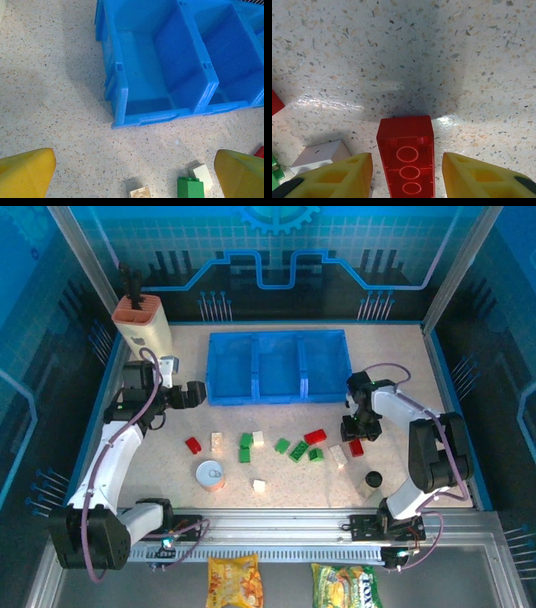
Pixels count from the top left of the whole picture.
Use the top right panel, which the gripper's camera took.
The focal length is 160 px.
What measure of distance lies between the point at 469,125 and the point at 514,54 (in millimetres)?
51

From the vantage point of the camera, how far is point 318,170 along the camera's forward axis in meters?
0.069

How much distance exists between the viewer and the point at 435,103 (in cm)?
10.4

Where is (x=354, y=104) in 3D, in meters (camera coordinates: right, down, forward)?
(-0.033, 0.002, 0.106)

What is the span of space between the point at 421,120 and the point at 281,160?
4.79 inches

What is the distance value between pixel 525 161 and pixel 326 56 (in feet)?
0.530

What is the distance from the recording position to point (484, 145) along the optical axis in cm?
12.0

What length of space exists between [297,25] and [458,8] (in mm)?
84

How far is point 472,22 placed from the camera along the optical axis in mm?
82

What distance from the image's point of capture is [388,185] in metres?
0.106

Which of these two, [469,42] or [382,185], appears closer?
[469,42]

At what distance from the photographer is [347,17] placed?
0.082 metres

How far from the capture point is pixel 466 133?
0.115 m

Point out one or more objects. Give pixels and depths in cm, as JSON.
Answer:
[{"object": "red lego", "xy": [406, 140], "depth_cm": 9.1}]

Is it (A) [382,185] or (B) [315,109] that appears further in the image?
(A) [382,185]

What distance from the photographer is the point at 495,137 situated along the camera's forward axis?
11.6cm

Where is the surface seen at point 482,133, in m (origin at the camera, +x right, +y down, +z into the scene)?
(0.055, 0.023, 0.114)

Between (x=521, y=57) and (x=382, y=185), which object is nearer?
(x=521, y=57)
